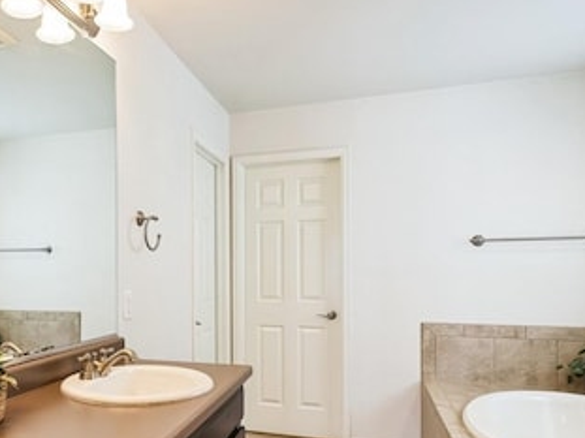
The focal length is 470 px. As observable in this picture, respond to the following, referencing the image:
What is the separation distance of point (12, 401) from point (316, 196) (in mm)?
2689

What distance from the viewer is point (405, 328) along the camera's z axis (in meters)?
3.32

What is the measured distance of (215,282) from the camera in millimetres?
3364

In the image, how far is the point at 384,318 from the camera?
334 centimetres

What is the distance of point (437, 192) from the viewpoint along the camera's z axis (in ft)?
11.2

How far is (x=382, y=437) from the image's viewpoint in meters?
3.25

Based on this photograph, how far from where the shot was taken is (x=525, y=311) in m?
3.27

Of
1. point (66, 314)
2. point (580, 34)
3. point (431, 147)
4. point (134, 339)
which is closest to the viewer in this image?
point (66, 314)

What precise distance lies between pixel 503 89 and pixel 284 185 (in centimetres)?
142

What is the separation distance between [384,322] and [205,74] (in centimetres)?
197

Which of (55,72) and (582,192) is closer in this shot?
(55,72)

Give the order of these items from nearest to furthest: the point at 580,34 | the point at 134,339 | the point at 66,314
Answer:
the point at 66,314 → the point at 134,339 → the point at 580,34

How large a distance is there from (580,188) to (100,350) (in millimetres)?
2952

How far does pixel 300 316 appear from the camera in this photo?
11.4 feet

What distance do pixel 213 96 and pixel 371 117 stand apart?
1.08m

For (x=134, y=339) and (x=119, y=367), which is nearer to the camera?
(x=119, y=367)

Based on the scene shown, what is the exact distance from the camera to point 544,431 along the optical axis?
2.79 metres

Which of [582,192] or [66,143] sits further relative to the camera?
[582,192]

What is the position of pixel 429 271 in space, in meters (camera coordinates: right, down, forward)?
(0.83, 0.37, 3.35)

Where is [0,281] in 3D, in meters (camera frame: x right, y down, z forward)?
(-0.83, 0.17, 1.18)

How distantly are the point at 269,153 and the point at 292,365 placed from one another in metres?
1.56

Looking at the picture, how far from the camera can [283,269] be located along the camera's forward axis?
3514 millimetres

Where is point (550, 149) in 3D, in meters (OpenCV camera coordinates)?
(1.46, -0.38, 3.36)
